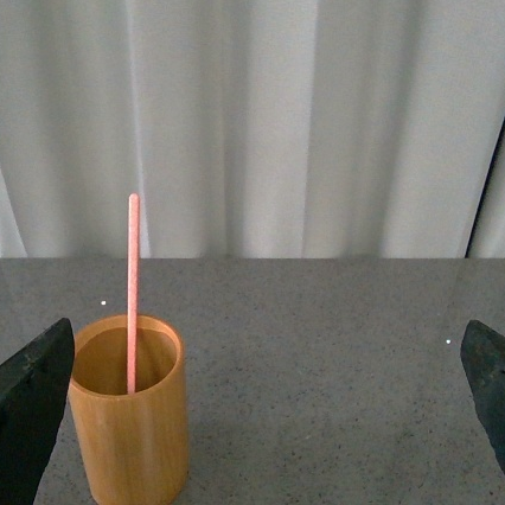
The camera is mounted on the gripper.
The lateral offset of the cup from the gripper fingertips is 65 millimetres left.
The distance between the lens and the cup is 303 millimetres.
